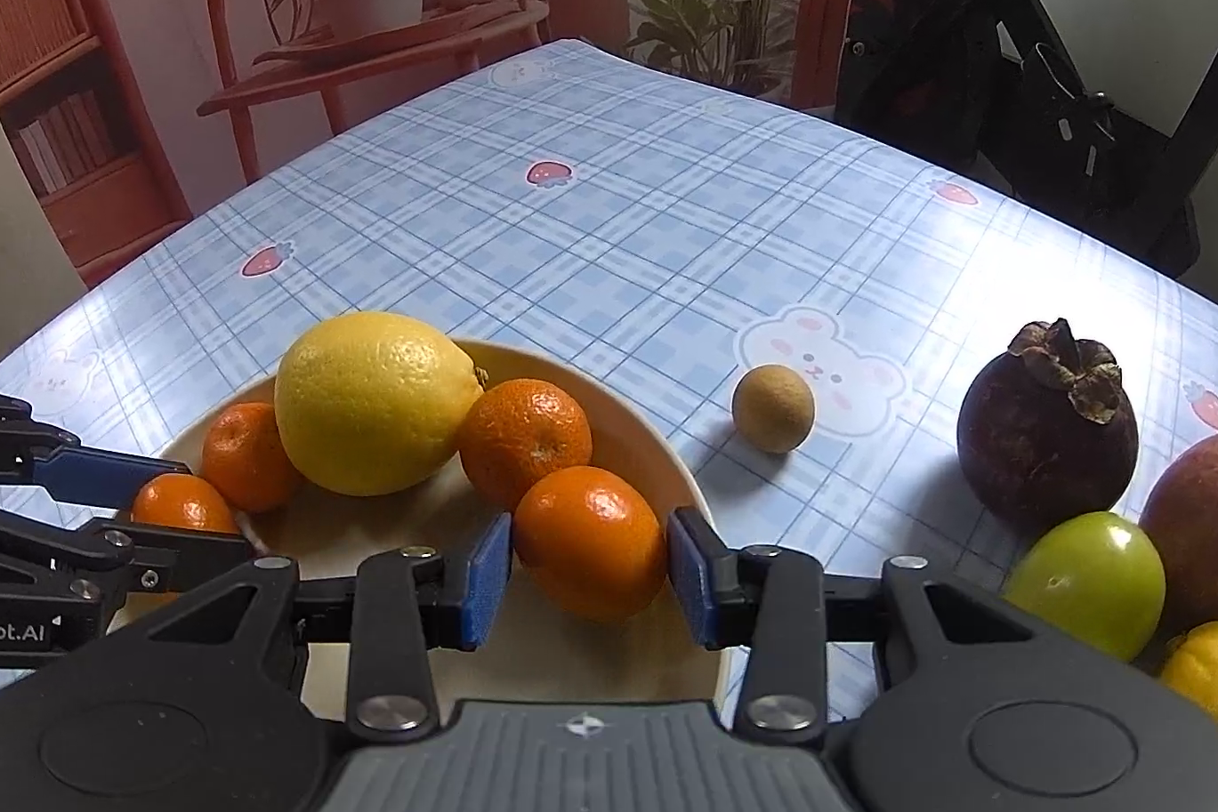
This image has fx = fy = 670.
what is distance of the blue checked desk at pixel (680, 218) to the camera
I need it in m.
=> 0.303 m
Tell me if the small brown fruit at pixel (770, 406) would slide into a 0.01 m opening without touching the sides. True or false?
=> false
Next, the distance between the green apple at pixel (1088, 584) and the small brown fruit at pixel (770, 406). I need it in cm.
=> 10.6 cm
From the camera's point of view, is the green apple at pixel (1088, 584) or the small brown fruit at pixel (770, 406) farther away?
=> the small brown fruit
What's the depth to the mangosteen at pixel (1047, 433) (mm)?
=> 144 mm
